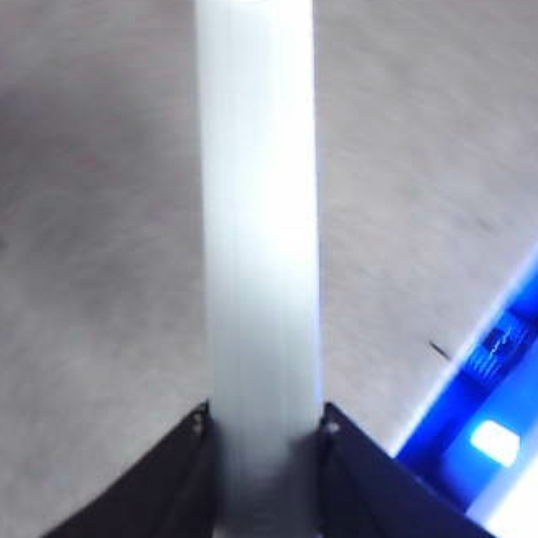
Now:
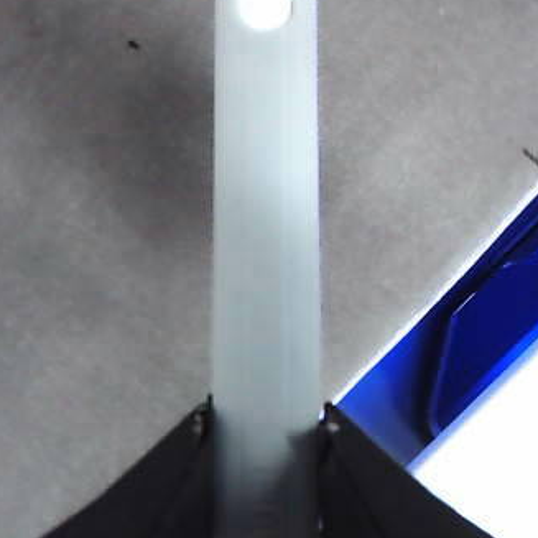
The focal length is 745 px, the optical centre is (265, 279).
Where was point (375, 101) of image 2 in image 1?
hidden
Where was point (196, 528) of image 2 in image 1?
on the gripper
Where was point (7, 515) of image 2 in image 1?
out of view
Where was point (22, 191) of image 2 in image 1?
out of view
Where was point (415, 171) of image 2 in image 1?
hidden
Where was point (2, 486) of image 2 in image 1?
out of view
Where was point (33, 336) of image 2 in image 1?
out of view
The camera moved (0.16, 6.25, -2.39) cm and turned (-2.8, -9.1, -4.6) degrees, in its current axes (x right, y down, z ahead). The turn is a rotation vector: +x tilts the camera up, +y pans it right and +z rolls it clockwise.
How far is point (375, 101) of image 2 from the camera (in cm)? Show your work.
Same point in image 1: hidden, so can't triangulate
Estimated depth ≈ 28.2 cm
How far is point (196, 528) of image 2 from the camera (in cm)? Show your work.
Same point in image 1: it moves with the camera, so can't triangulate
Estimated depth ≈ 11.0 cm
